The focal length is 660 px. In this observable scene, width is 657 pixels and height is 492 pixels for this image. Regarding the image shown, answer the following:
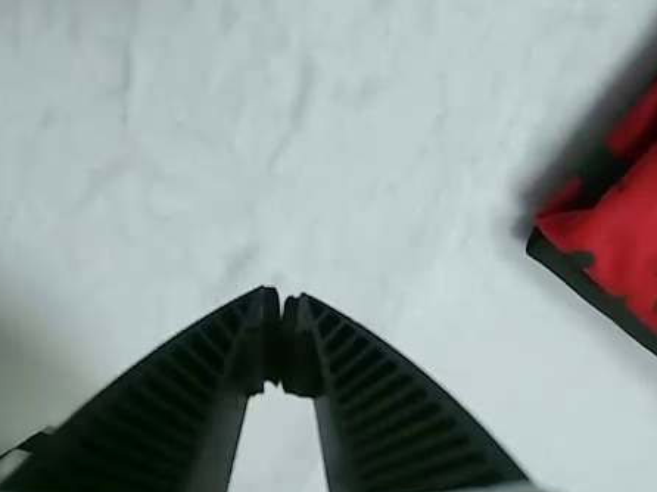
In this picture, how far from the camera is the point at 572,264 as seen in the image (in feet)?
0.83

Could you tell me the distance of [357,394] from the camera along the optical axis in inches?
4.08

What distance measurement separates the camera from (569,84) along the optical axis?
251mm

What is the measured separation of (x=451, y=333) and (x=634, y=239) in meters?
0.08

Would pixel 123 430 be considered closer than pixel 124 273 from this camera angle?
Yes

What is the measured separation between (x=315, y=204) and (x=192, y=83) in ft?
0.21

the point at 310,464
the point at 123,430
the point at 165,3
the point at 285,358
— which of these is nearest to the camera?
the point at 123,430

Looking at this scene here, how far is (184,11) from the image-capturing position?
22.8 centimetres

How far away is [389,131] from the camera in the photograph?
24.7 centimetres

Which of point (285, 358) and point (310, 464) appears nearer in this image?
point (285, 358)

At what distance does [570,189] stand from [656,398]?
109 millimetres

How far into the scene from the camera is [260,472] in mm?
277

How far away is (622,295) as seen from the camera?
0.807 ft

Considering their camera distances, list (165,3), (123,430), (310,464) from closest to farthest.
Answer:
(123,430) → (165,3) → (310,464)

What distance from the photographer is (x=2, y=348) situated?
0.821 feet

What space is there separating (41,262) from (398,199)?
5.31 inches

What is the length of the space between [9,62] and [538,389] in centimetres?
24.0

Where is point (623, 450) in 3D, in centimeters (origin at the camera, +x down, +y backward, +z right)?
(8.9, -29.6, 12.9)

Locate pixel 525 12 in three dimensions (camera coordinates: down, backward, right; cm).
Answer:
(-8.6, -24.3, 7.2)

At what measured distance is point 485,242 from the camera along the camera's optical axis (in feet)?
0.86

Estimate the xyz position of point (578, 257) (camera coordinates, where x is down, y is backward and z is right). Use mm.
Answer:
(4, -242, 90)

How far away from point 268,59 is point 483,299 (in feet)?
0.42

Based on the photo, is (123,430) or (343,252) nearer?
(123,430)
